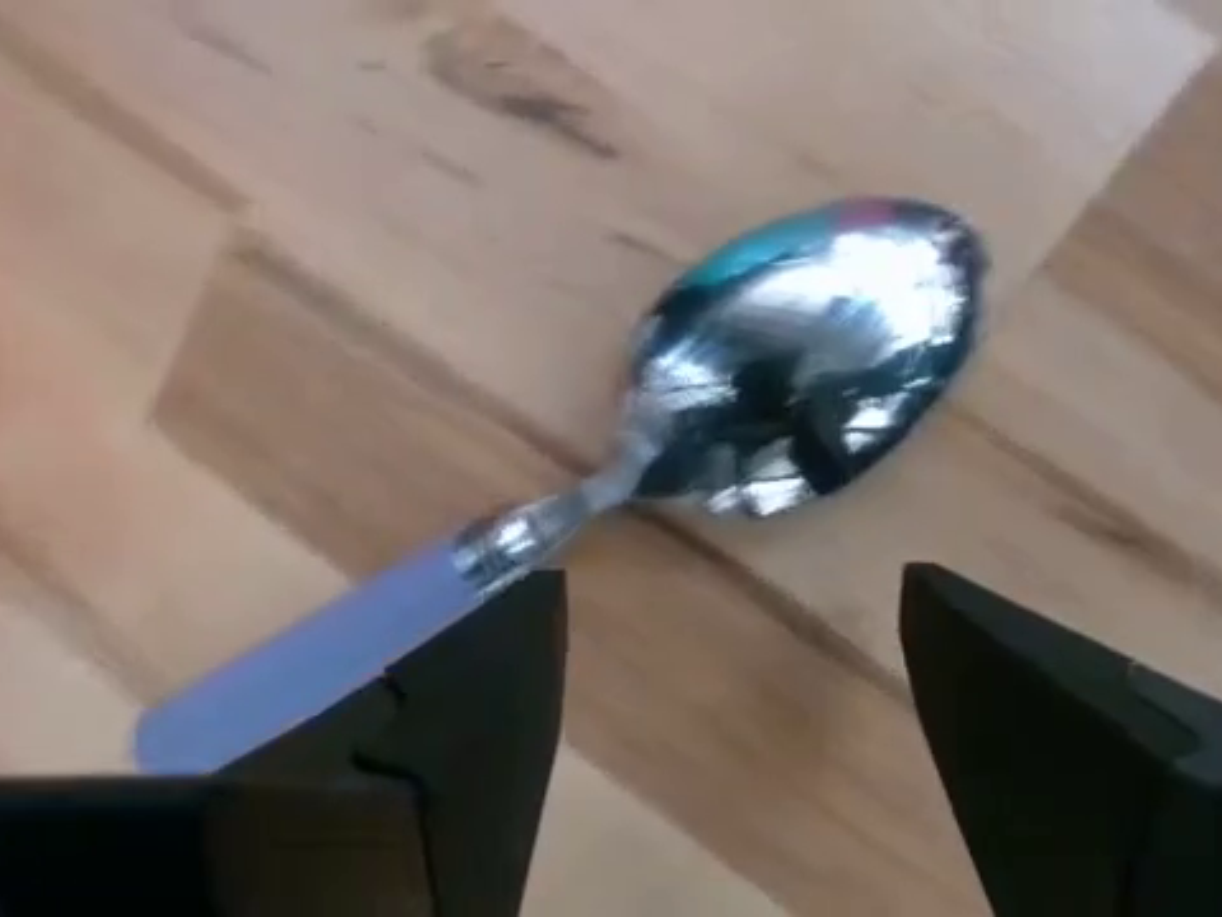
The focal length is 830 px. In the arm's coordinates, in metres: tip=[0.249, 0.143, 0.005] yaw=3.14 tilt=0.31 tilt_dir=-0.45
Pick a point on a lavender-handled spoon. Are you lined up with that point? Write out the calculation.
Lavender-handled spoon: pixel (673, 459)
Going straight down, the gripper lands at: (758, 569)
Error right in the image ~ -0.010 m
Error up in the image ~ 0.018 m
Image right, in the arm's axes = (cos(yaw), sin(yaw)) = (cos(3.14), sin(3.14)) = (-1.000, 0.002)
Image up, in the arm's axes = (-sin(yaw), cos(yaw)) = (-0.002, -1.000)
Move = error right * image right + error up * image up = -0.010 * (-1.000, 0.002) + 0.018 * (-0.002, -1.000) = (0.010, -0.018) m
Target = tip + move = (0.249, 0.143) + (0.010, -0.018) = (0.259, 0.125) m
Length of the move = sqrt(0.010**2 + (-0.018)**2) = 0.021 m
Lined up (within 0.02 m)? 0.021 >= 0.02, so no
